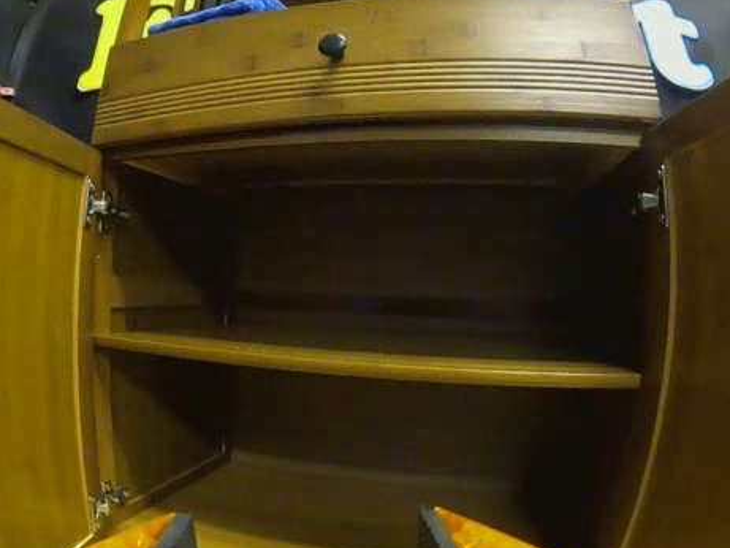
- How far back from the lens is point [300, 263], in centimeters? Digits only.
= 81.5
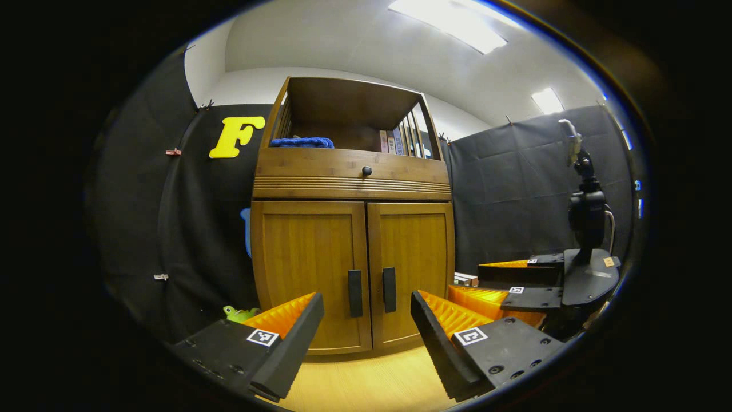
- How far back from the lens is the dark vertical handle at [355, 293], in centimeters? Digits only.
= 39.2
